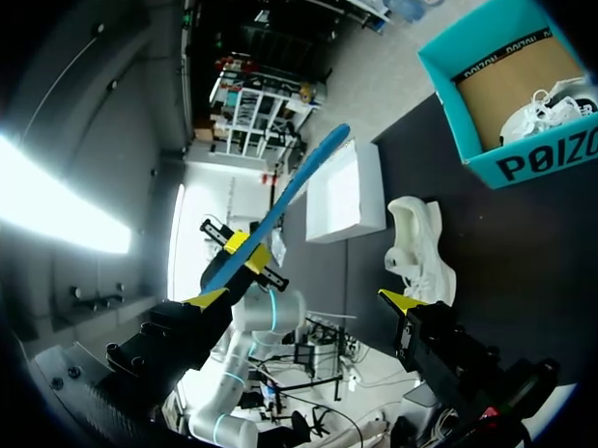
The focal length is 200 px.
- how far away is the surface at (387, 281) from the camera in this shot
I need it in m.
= 0.533
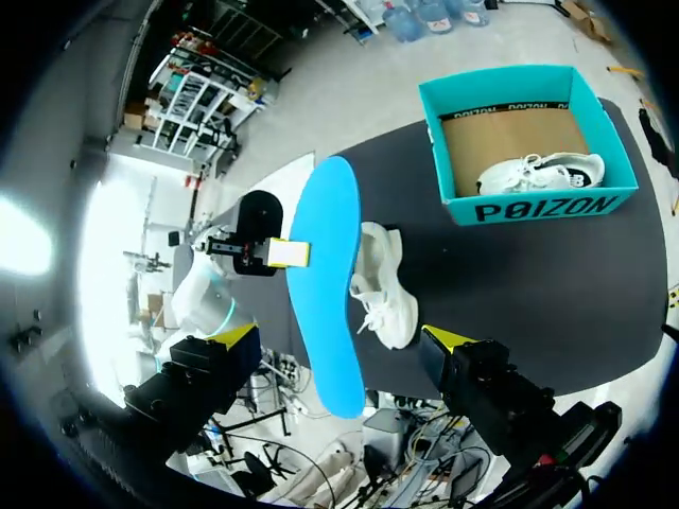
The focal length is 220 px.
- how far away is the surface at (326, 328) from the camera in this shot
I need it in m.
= 0.178
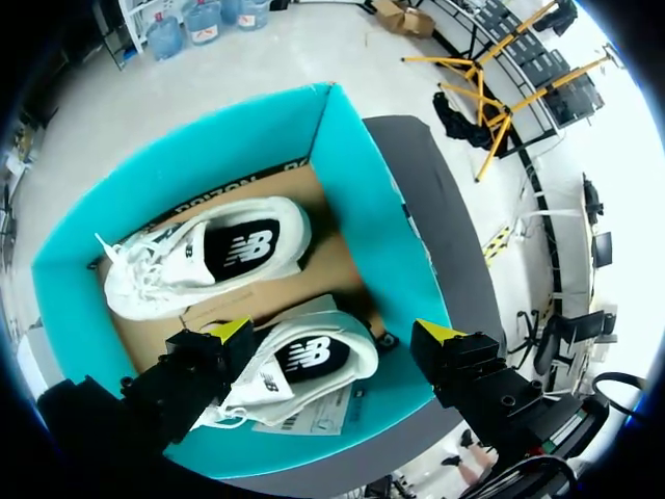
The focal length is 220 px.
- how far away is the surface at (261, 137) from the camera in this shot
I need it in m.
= 0.182
